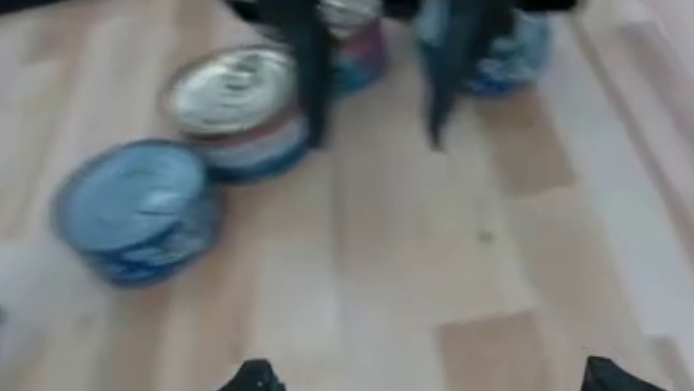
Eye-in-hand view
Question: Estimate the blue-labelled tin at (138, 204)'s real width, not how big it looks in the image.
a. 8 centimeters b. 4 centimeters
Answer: a

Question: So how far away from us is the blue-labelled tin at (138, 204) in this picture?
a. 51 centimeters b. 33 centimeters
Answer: b

